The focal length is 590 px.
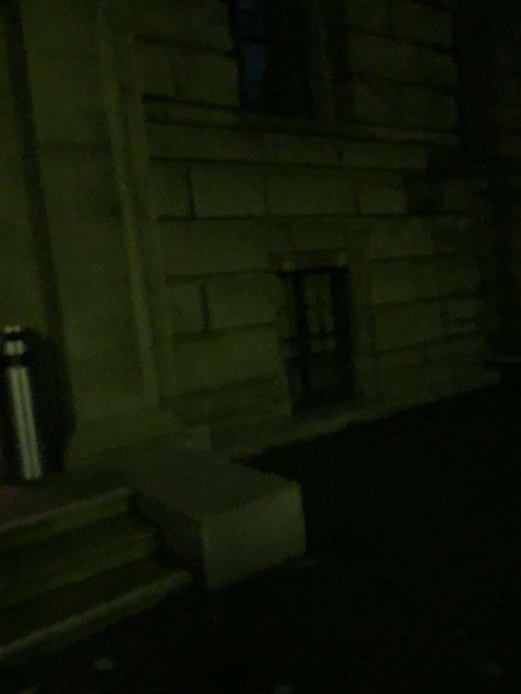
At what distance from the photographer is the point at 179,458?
13.2ft

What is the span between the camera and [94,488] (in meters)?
3.65

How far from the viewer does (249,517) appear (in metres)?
3.19

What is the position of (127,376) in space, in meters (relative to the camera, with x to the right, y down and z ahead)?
(-1.03, 0.29, 4.60)

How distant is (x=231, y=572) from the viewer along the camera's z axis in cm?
312

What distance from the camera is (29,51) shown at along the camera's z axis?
4.14 meters

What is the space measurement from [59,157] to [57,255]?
700 mm

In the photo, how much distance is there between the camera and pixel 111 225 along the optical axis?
4.44 meters

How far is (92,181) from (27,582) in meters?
2.76

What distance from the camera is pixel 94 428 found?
4.32m

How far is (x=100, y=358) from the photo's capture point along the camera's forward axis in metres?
4.38

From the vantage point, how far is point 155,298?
4.98 m

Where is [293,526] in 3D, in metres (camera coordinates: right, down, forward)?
(0.19, 1.07, 3.38)

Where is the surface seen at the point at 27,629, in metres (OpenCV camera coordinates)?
(-1.08, 1.34, 2.73)
